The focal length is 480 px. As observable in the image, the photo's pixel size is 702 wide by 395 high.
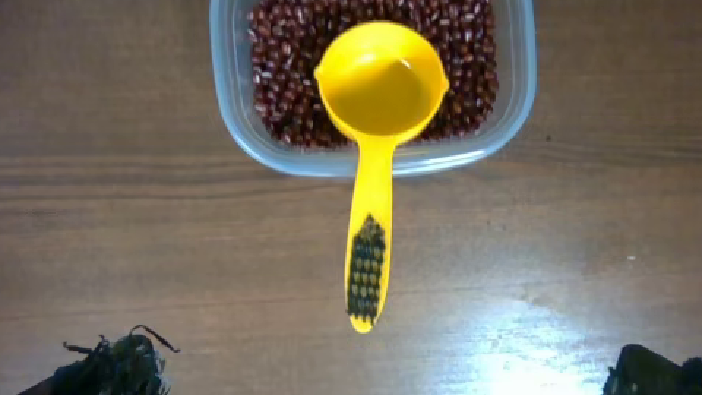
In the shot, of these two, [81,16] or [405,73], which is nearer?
[405,73]

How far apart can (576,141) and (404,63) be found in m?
0.14

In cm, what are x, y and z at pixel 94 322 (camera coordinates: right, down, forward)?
(-16.7, 8.2, 32.5)

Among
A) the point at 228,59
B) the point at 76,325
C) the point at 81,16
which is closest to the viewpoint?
the point at 228,59

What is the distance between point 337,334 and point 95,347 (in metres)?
0.16

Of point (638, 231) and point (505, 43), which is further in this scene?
point (638, 231)

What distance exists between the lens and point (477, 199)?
31.4 centimetres

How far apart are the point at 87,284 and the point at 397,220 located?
206mm

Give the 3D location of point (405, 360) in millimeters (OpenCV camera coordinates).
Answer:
(38, 113, 328)

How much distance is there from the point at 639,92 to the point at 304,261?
0.25 metres

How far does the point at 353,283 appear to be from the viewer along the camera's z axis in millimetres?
204

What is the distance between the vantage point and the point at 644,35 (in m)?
0.30

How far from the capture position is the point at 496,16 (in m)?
0.25

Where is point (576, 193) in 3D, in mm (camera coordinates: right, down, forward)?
(155, -2, 314)

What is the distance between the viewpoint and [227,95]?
236mm

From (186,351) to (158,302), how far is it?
0.126 feet

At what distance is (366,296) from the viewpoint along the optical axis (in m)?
0.20

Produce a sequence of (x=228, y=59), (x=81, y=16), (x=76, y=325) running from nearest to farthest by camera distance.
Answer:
(x=228, y=59) → (x=81, y=16) → (x=76, y=325)

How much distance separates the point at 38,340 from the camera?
1.070 feet

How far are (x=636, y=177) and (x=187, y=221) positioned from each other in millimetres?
304

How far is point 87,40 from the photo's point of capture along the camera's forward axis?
0.30 meters

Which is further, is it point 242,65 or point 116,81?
point 116,81

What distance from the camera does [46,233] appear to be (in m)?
0.32
